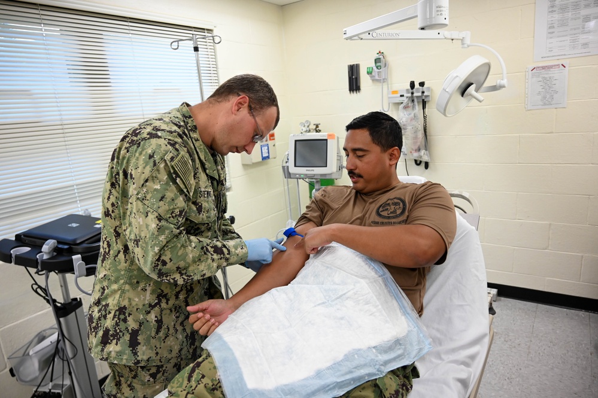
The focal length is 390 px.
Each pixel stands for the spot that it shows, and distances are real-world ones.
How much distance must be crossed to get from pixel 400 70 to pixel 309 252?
6.95 ft

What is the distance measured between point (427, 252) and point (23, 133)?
6.79 ft

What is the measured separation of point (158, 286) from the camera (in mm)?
1271

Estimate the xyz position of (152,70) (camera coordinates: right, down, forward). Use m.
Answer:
(-1.02, -0.89, 2.70)

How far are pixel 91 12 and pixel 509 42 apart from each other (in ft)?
8.88

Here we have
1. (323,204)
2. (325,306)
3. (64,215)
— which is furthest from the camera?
(64,215)

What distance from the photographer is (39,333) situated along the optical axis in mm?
2031

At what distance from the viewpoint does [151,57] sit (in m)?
2.69

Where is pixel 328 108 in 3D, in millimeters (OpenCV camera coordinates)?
(274, -832, 3564)

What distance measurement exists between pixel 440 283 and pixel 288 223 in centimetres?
116

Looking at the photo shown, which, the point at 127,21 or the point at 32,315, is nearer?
the point at 32,315

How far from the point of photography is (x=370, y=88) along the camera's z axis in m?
3.28

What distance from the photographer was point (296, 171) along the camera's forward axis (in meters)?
2.74

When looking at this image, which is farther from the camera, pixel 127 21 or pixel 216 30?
pixel 216 30

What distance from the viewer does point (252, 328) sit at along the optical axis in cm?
115

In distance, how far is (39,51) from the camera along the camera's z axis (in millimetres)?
2084

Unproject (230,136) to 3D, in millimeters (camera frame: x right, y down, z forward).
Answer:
(-228, -206, 1289)

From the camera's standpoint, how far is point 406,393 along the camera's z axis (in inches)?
48.3

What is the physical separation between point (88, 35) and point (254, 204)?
1.76m

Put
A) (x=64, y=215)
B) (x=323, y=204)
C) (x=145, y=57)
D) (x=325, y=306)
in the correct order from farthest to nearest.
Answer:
(x=145, y=57), (x=64, y=215), (x=323, y=204), (x=325, y=306)

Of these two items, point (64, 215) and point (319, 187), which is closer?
point (64, 215)

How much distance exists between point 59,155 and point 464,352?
7.38ft

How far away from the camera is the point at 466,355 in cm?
139
